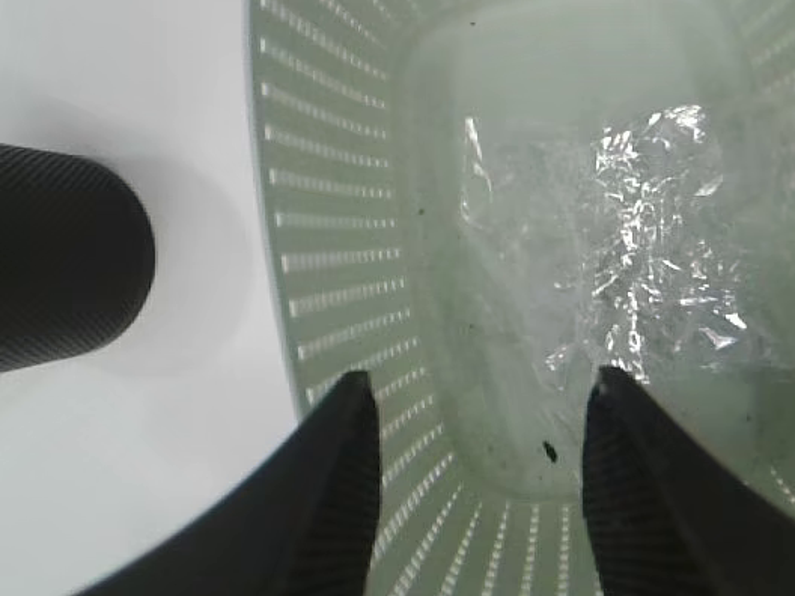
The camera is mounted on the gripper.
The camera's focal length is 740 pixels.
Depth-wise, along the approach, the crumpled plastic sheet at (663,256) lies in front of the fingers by 5 inches.
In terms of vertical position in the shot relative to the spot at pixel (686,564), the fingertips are further up.
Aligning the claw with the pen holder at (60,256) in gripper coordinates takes 5 inches left and 1 inch down.
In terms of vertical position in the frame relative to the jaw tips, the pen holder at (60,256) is further up.
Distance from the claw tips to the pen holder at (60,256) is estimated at 7 inches.
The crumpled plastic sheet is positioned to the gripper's right.
